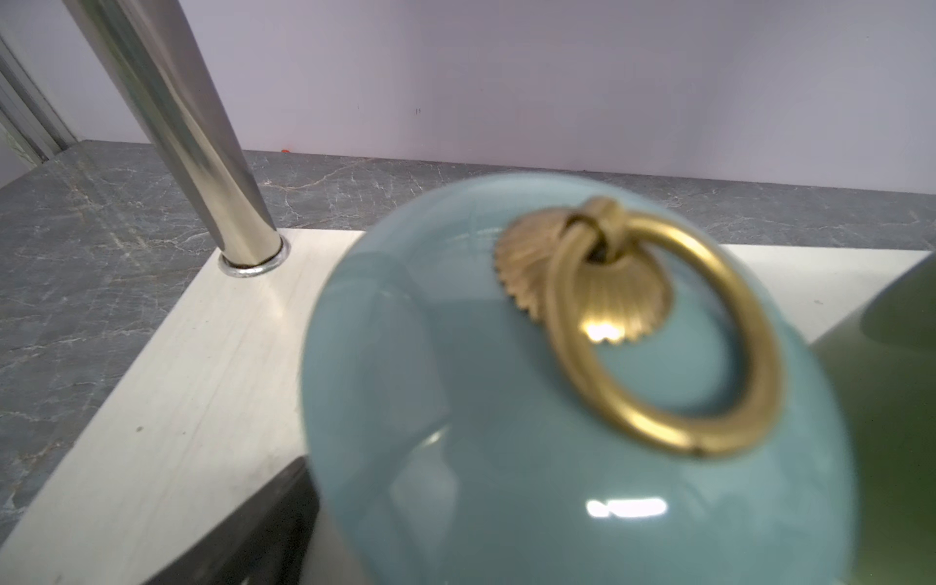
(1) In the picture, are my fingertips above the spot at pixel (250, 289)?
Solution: No.
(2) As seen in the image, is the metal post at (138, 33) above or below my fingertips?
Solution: Above.
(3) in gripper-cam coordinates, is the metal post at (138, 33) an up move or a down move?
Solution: Up.
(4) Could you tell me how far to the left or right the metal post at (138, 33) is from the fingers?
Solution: 0.097 metres left.
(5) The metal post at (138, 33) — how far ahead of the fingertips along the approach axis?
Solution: 0.054 metres.
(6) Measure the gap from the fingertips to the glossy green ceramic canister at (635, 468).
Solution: 0.050 metres.
